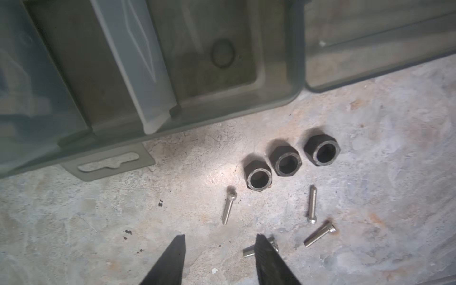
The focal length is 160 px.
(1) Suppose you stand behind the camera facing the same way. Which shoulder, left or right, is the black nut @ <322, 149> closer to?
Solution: right
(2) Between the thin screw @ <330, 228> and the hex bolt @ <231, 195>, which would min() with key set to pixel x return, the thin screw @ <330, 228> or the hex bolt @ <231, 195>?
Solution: the hex bolt
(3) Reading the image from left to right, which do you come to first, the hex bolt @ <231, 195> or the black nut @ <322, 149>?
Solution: the hex bolt
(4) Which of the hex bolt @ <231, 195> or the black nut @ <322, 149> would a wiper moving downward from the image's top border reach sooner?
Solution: the black nut
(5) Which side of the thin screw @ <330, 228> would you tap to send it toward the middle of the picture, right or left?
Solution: right
